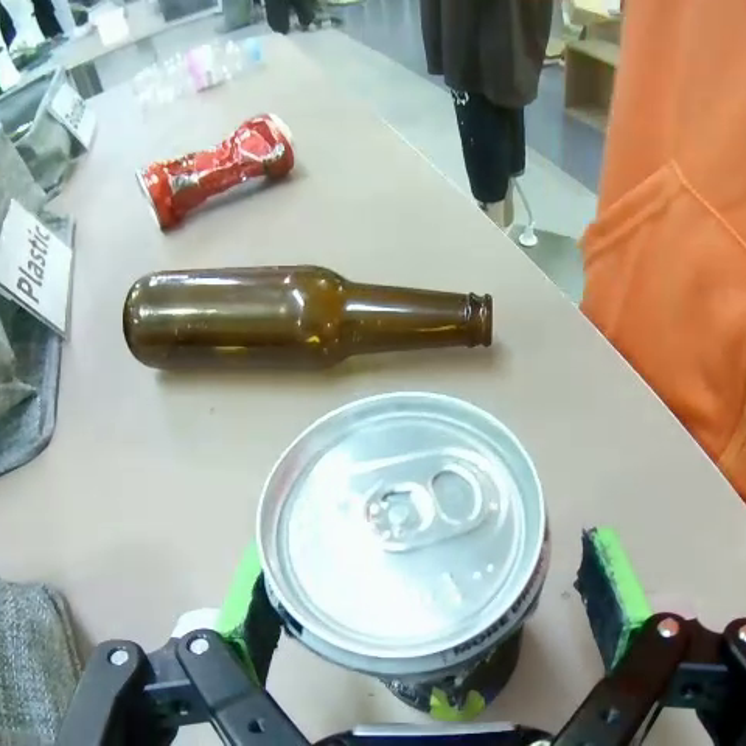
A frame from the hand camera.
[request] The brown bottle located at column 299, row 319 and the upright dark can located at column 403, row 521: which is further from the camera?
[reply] That would be the brown bottle.
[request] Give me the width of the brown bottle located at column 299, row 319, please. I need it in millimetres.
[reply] Approximately 51 mm.
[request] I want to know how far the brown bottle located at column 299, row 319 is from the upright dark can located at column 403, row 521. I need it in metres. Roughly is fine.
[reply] Straight line: 0.18 m.
